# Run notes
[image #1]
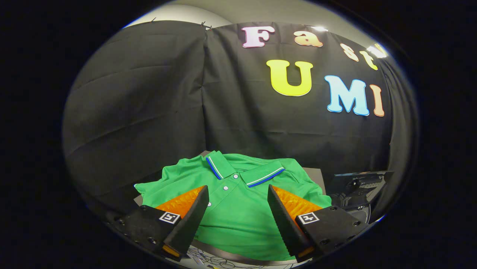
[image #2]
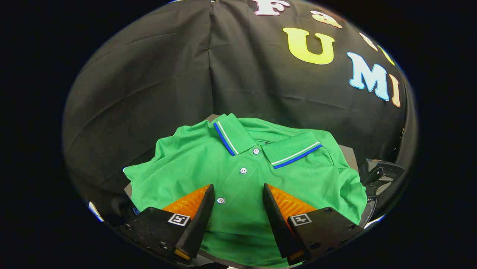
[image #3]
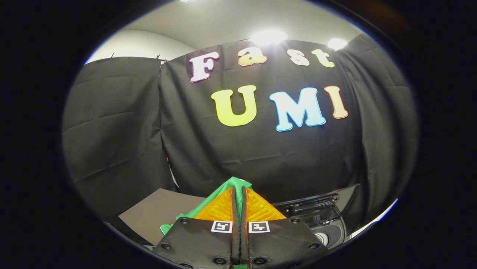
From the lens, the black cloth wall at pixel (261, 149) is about 0.829 m away.
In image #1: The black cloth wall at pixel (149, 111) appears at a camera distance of 0.499 m.
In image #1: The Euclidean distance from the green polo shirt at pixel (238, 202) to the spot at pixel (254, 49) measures 1.000 m.
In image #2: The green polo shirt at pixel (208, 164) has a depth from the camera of 0.180 m.
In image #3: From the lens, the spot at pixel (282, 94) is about 0.785 m away.
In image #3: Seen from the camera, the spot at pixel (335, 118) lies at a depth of 0.717 m.
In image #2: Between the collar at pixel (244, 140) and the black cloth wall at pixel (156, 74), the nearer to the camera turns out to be the collar.
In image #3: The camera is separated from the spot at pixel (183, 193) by 0.901 m.
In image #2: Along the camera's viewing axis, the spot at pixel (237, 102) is 0.796 m out.
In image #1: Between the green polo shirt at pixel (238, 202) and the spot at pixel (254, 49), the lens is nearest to the green polo shirt at pixel (238, 202).
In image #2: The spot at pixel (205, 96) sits 0.713 m from the camera.
